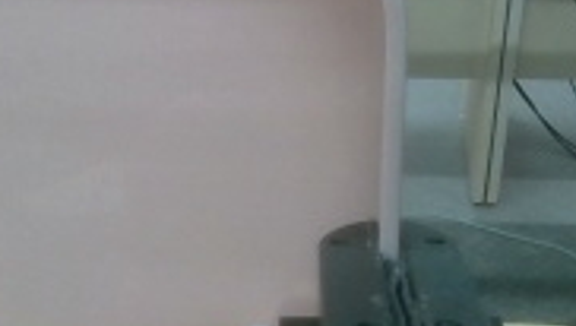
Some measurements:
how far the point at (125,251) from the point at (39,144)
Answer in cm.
3.4
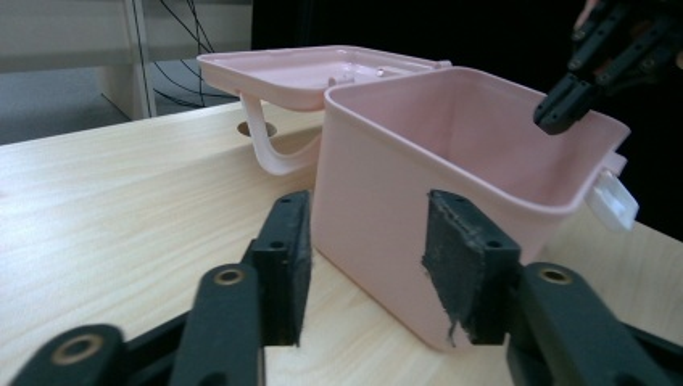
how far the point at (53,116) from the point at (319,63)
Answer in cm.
168.4
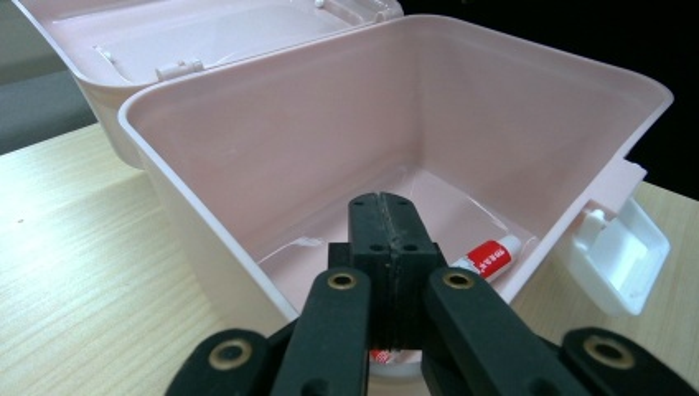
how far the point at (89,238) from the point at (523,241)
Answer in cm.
32.1
